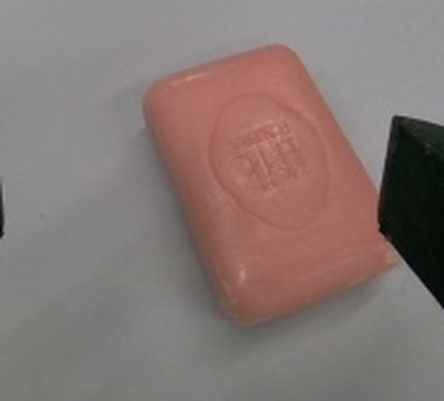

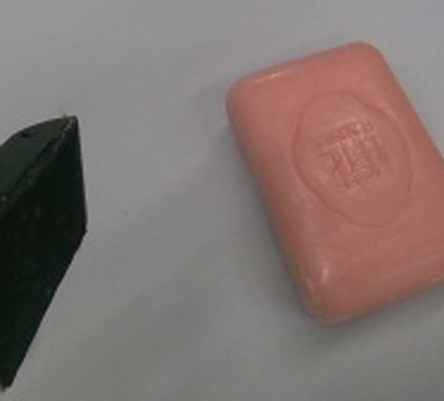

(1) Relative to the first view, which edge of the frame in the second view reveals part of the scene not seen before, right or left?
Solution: left
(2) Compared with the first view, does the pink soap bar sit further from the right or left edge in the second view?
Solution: left
